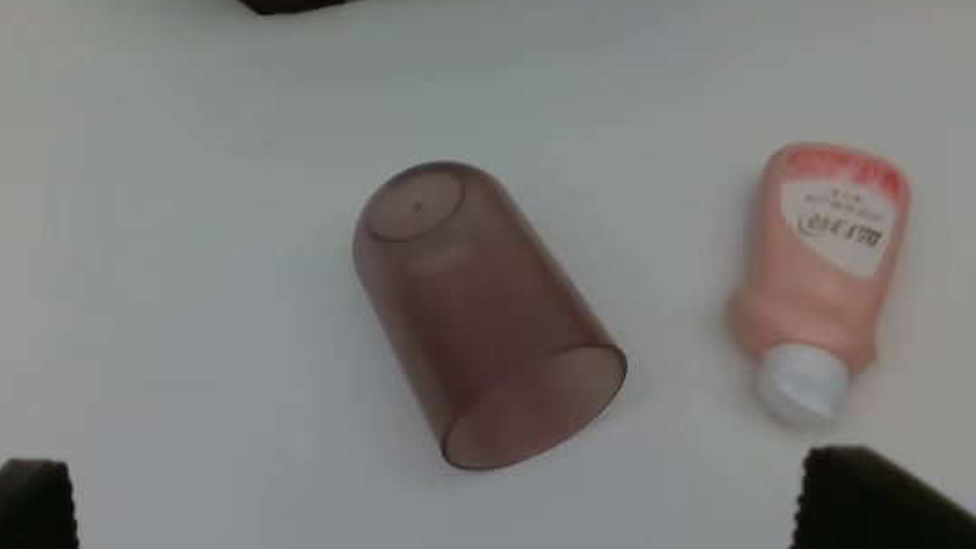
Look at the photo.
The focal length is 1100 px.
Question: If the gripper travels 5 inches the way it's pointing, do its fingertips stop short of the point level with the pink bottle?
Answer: yep

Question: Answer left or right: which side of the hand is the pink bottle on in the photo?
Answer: right

